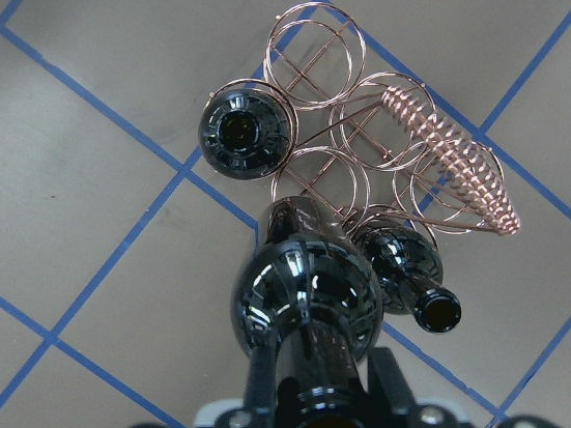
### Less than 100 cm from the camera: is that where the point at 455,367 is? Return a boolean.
true

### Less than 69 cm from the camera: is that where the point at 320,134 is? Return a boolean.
true

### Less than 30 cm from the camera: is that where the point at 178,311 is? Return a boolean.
false

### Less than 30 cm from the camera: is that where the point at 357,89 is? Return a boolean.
false

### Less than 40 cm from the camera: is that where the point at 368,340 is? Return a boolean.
true

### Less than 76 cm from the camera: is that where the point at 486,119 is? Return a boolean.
true

